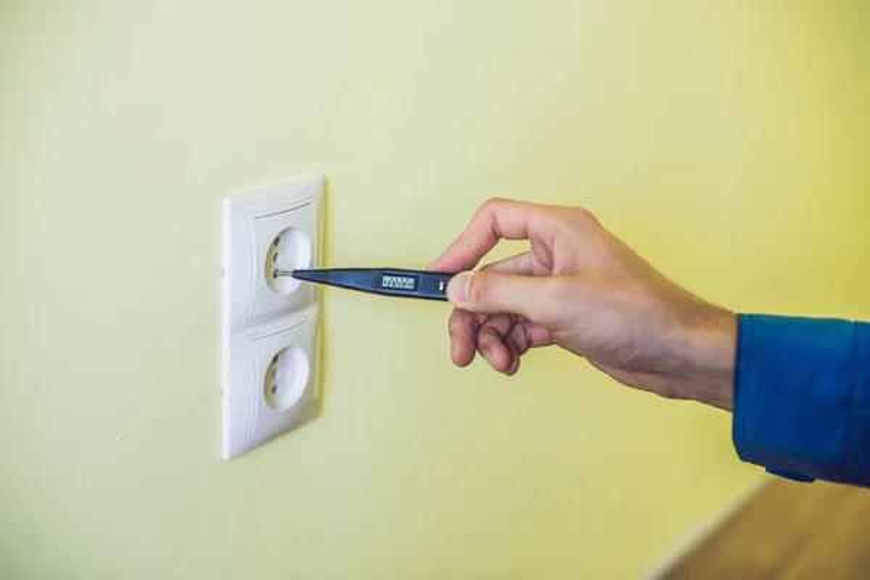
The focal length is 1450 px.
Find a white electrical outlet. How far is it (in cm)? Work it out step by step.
Pixel: (268, 313)
Edges: (260, 444), (277, 186)
Span in pixels = sqrt((277 - 260)^2 + (444 - 186)^2) = 259 px
Actual span ≈ 14.3 cm
Depth = focal length * actual span / span in pixels = 1450 * 14.3 / 259 = 80.1 cm
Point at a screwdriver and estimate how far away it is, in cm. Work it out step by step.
Pixel: (377, 280)
Edges: (273, 273), (445, 286)
Span in pixels = sqrt((445 - 273)^2 + (286 - 273)^2) = 172 px
Actual span ≈ 9.6 cm
Depth = focal length * actual span / span in pixels = 1450 * 9.6 / 172 = 80.9 cm
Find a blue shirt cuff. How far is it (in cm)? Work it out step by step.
Pixel: (804, 398)
Edges: (782, 316), (825, 479)
Span in pixels = sqrt((825 - 782)^2 + (479 - 316)^2) = 169 px
Actual span ≈ 9.1 cm
Depth = focal length * actual span / span in pixels = 1450 * 9.1 / 169 = 78.1 cm
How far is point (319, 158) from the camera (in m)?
0.805
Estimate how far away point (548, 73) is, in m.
0.934
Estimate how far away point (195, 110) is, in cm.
73.3
